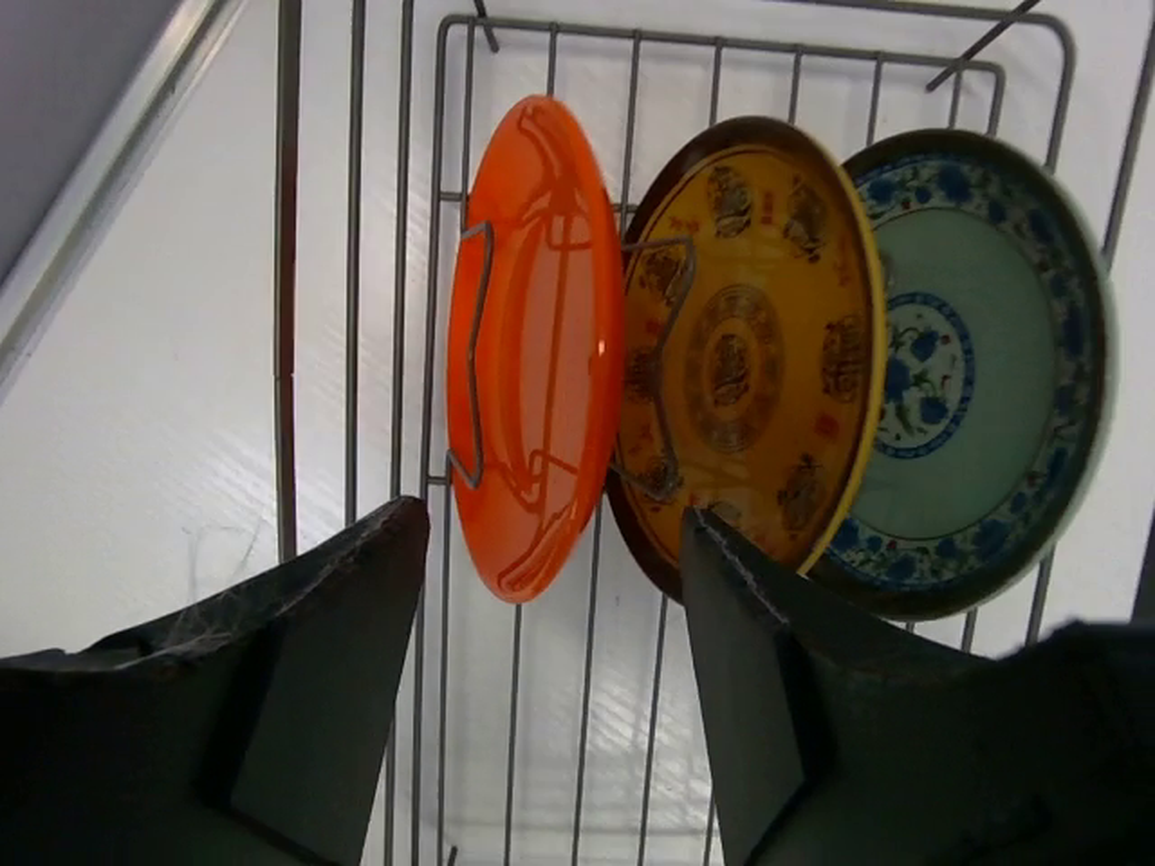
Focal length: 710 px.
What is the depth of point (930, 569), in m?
0.20
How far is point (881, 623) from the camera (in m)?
0.09
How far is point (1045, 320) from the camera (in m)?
0.18
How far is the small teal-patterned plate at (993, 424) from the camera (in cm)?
19.3
